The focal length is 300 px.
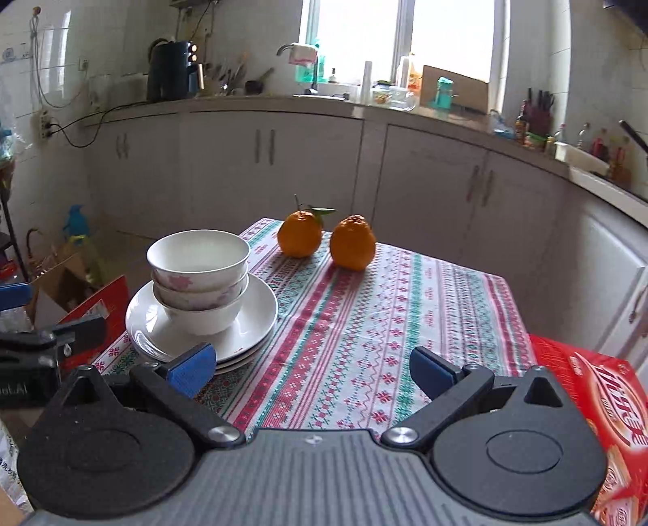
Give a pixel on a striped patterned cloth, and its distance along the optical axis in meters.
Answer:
(405, 316), 0.431 meters

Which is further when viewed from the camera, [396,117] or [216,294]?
[396,117]

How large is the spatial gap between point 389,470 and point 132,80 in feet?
5.869

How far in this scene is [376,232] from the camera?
3.810 feet

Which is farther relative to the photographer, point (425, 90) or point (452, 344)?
point (425, 90)

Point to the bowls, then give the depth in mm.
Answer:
(199, 279), 263 mm

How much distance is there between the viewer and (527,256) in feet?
3.320

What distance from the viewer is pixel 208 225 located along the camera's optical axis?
1.350m

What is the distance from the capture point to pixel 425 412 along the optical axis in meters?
0.066

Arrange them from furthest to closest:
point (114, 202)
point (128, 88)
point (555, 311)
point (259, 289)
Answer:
1. point (114, 202)
2. point (128, 88)
3. point (555, 311)
4. point (259, 289)

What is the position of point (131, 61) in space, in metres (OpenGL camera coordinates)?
(-1.175, 1.392, -1.286)

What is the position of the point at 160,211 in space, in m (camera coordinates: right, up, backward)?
(-0.789, 0.346, -1.385)

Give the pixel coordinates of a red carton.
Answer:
(600, 389)

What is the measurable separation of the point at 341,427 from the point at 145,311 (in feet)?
0.859

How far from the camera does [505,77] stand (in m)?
1.033

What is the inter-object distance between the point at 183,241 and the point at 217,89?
1.311 metres

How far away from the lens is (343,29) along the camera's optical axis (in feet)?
3.974

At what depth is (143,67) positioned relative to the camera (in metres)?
1.326

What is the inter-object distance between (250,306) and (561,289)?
107.3cm

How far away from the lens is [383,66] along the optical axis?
126.9 cm
